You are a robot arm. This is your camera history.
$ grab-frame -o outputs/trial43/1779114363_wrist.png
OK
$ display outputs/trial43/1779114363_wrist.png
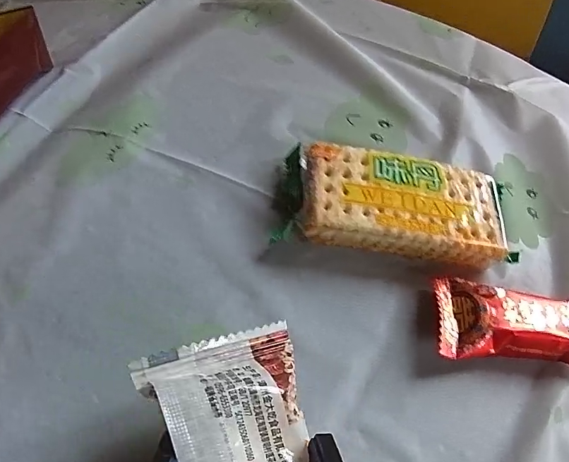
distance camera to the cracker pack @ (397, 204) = 17.5 centimeters.
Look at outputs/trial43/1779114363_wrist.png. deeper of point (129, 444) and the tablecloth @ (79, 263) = The tablecloth @ (79, 263).
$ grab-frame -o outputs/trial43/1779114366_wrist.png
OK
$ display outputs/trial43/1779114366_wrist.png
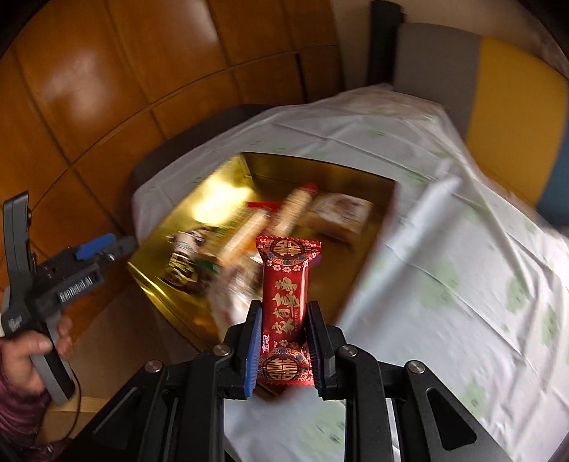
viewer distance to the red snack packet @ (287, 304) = 10.7 centimeters.
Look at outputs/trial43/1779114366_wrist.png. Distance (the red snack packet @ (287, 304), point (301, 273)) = 1.7 centimeters.
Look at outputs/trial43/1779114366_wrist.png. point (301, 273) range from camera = 11.2 centimeters.
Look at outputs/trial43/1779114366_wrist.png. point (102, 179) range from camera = 64.8 centimeters.
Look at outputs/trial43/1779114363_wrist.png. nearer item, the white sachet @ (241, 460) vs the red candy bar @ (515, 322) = The white sachet.
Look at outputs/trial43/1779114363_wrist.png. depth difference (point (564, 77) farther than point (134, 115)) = 43.8 centimeters.
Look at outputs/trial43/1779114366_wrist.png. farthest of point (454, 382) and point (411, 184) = Point (411, 184).
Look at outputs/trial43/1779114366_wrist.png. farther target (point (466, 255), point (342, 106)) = Point (342, 106).
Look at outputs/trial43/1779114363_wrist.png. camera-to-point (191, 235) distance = 17.9 centimeters.
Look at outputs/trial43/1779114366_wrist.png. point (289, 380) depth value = 9.4 centimeters.
